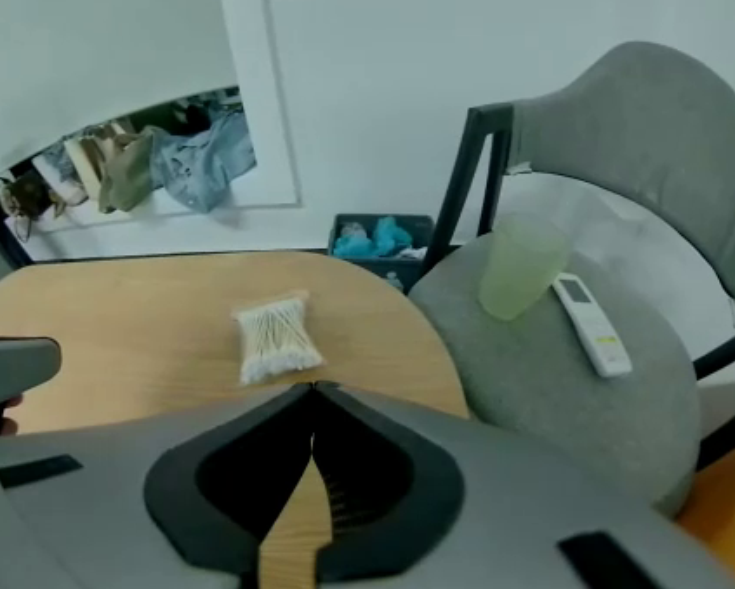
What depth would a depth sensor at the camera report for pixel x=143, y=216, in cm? That's 68.2 centimetres.
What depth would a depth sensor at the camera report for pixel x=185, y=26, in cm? That's 40.2 centimetres.
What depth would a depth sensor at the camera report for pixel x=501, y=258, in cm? That's 25.4 centimetres.
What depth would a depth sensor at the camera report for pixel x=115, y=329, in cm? That's 24.6 centimetres.
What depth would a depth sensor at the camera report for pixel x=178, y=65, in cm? That's 48.4 centimetres.
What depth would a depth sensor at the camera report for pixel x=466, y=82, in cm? That's 50.8 centimetres.
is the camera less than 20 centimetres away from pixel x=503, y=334 nope
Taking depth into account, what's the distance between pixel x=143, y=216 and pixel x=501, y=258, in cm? Best guess: 102.3 centimetres.
